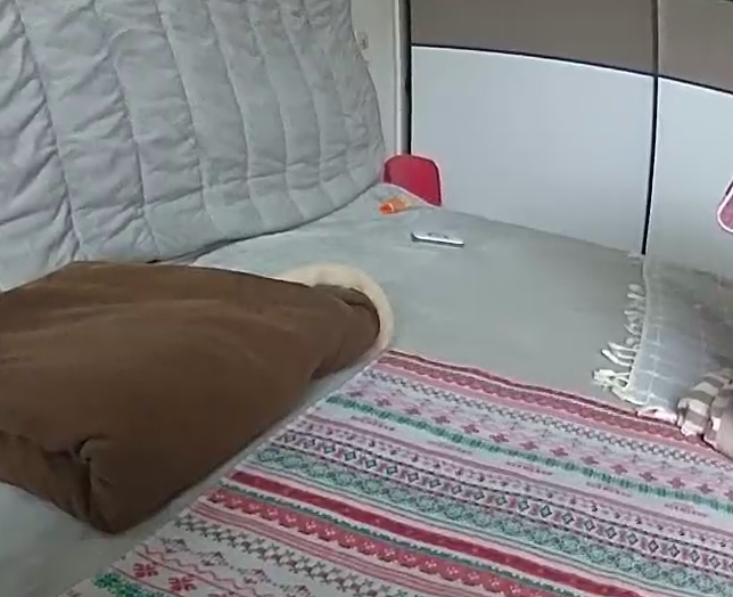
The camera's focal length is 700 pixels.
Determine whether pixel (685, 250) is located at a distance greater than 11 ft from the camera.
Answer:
No
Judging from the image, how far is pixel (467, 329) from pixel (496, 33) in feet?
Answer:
5.2
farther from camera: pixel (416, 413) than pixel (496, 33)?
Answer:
No
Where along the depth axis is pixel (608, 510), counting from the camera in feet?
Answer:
1.7
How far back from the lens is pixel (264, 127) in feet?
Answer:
4.0
